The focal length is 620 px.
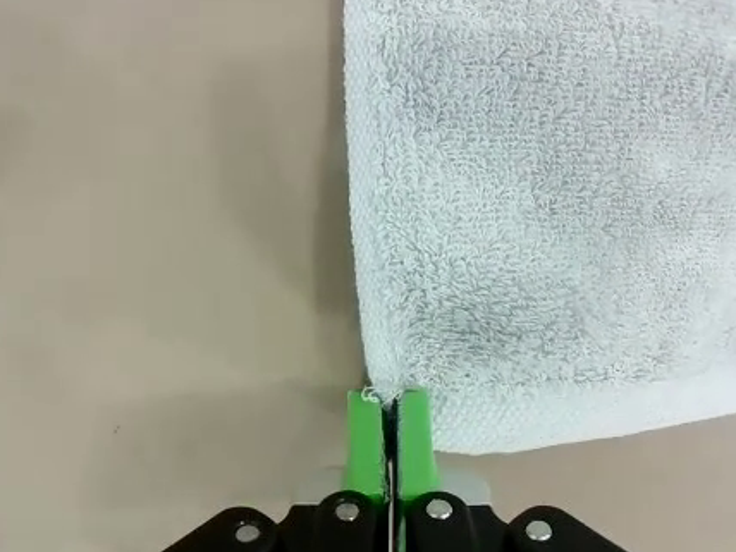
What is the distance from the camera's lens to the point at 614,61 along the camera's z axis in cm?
13.2

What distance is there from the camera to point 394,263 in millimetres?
148

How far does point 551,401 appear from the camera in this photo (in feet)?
0.551

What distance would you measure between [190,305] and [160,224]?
0.022m

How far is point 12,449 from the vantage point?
0.168 m

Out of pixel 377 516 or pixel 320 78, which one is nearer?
pixel 377 516

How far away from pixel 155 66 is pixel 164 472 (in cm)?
11.6

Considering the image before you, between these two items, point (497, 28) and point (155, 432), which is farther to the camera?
point (155, 432)

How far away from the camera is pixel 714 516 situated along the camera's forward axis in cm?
20.5

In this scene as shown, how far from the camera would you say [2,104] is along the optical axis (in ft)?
0.411

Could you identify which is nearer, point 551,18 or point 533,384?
point 551,18

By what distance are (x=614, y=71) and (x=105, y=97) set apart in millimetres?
117

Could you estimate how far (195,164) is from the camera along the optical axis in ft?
0.446

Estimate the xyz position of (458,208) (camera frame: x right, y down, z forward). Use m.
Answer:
(0.021, -0.016, 0.144)

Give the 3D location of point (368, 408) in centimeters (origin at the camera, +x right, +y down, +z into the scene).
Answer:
(0.0, 3.0, 14.0)

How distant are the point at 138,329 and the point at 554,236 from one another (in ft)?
0.353

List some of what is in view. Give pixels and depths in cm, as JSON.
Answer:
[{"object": "counter", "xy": [21, 195], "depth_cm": 13.5}]

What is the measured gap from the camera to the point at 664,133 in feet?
0.459
